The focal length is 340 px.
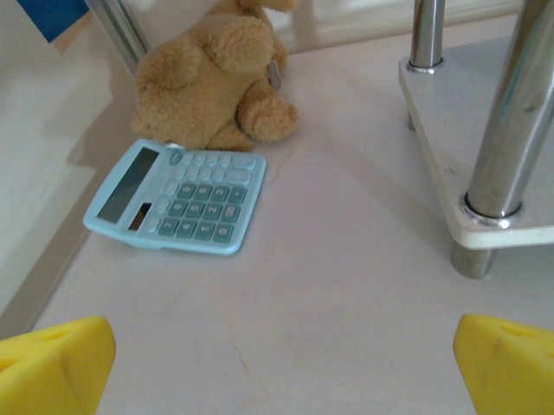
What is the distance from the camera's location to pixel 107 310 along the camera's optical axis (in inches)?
11.12

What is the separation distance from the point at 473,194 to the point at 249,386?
176mm

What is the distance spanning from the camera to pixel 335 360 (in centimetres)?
21.5

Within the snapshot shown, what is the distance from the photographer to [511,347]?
0.072m

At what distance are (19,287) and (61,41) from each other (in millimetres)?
290

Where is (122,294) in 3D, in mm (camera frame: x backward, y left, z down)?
(-290, 133, 75)

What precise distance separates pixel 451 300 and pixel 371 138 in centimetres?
17.8

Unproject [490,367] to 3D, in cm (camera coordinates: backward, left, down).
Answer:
(-7.9, -5.0, 3.7)

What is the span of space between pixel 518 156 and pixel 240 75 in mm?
267

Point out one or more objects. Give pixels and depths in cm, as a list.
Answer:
- teddy bear (216, 78): 32.7 cm
- blue calculator (177, 197): 32.2 cm
- metal leg (511, 112): 13.5 cm

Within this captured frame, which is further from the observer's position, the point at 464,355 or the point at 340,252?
the point at 340,252

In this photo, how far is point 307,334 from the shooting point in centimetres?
22.9

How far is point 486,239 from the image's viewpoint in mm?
179

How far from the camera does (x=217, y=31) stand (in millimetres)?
303

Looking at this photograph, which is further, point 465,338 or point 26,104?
point 26,104

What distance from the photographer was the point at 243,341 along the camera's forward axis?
0.237m

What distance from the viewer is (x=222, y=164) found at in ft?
1.121

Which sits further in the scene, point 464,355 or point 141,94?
point 141,94
